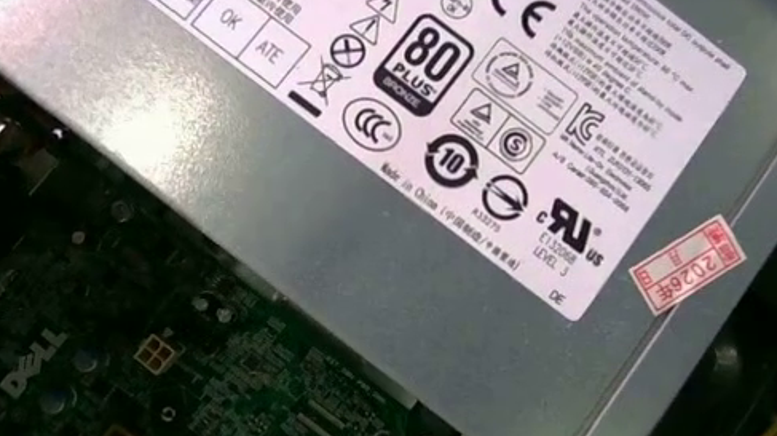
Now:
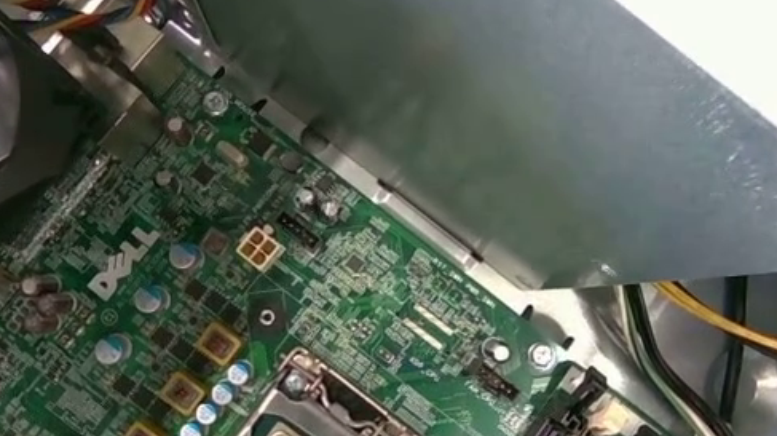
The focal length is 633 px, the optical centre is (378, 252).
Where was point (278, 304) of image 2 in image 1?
[179, 401]
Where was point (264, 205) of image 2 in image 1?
[166, 307]
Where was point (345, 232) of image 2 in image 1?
[243, 332]
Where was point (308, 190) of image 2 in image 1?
[204, 298]
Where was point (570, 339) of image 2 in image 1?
[457, 433]
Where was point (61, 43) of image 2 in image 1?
out of view
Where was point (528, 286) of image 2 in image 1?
[415, 384]
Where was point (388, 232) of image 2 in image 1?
[284, 332]
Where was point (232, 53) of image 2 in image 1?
hidden
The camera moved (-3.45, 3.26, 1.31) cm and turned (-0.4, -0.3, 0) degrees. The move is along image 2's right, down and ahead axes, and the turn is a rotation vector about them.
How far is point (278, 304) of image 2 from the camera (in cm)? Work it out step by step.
Match in image 1: (179, 401)
Lens distortion: small
With the camera's turn undone = (179, 401) rotated by (0.4, 0.3, 0) degrees = (183, 396)
Parallax in x = 183 − 278 = -95 px
Pixels from centre = 183 − 378 = -195 px
Depth = (focal length × move right − pixels from centre × move ahead) / parallax = (633 × (-3.45) − (-195) × 1.31) / (-95) = (-2183.85 − (-255.45)) / (-95) = -1928.4 / (-95) = 20.3 cm
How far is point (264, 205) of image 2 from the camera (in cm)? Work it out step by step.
Match in image 1: (166, 307)
Lens distortion: small
With the camera's turn undone = (166, 307) rotated by (0.4, 0.3, 0) degrees = (170, 302)
Parallax in y = 302 − 205 = 97 px
Pixels from centre = 302 − 252 = 50 px
Depth = (focal length × move down − pixels from centre × move ahead) / parallax = (633 × 3.26 − 50 × 1.31) / 97 = (2063.58 − 65.5) / 97 = 1998.08 / 97 = 20.6 cm
